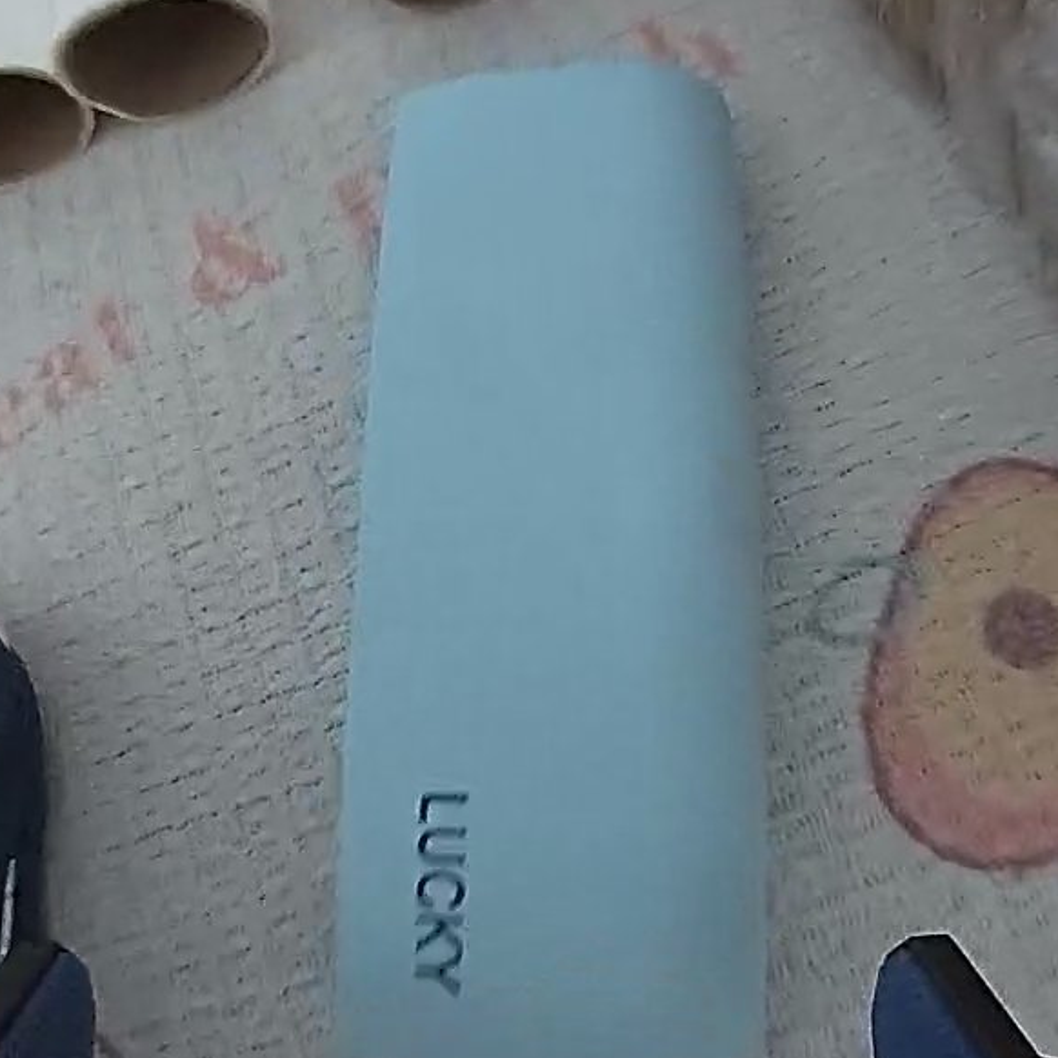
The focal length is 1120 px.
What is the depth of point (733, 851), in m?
0.141
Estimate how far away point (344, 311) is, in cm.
20.0
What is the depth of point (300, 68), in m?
0.216
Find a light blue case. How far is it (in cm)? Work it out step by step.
Position in the image: (555, 664)
Edges: (359, 573), (758, 573)
Size in pixels = 758 - 359 = 399 px
Real size: about 5.6 cm
Depth = focal length * real size / size in pixels = 1120 * 5.6 / 399 = 15.7 cm
